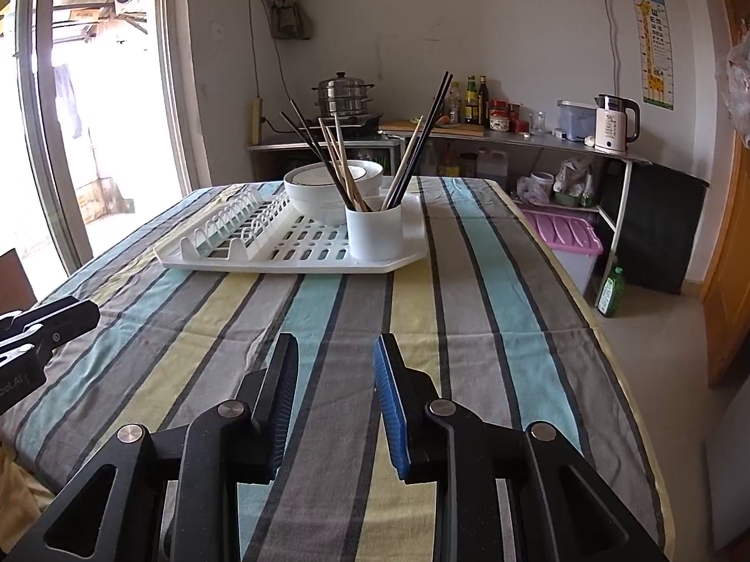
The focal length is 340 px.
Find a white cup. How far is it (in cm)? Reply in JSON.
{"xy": [376, 231], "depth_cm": 37.7}
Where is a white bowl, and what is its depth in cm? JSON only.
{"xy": [309, 187], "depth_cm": 45.9}
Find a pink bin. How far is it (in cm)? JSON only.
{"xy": [571, 239], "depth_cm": 119.1}
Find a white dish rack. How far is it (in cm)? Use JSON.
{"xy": [273, 229], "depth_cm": 51.2}
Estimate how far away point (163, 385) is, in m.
0.25
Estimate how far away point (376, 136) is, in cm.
139.5
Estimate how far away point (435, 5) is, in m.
1.31
